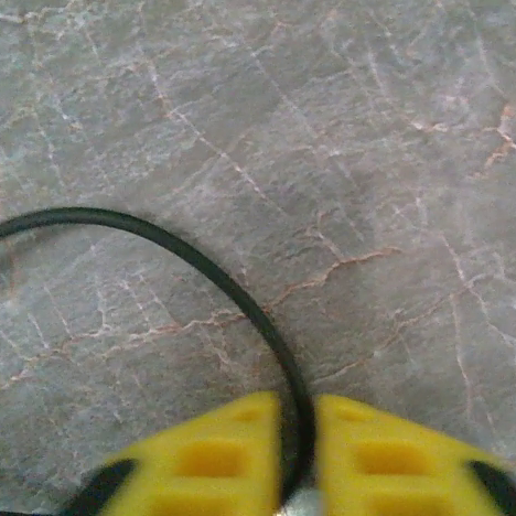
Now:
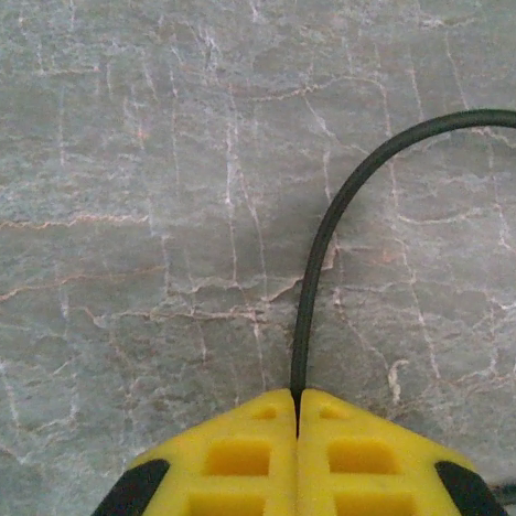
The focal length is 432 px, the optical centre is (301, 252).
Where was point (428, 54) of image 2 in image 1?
out of view
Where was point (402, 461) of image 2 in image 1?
on the gripper
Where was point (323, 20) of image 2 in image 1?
out of view
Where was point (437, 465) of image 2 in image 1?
on the gripper
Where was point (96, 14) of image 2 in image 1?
out of view
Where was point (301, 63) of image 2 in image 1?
out of view
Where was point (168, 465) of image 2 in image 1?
on the gripper
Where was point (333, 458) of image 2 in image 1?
on the gripper
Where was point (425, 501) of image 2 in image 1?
on the gripper
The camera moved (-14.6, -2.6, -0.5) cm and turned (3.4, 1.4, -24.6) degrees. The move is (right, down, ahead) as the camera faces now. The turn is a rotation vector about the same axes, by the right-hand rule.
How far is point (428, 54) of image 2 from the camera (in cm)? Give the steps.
In image 1: out of view, so can't triangulate
Depth by eye ≈ 9.4 cm
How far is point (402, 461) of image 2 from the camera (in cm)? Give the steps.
In image 1: it moves with the camera, so can't triangulate
Depth by eye ≈ 6.5 cm
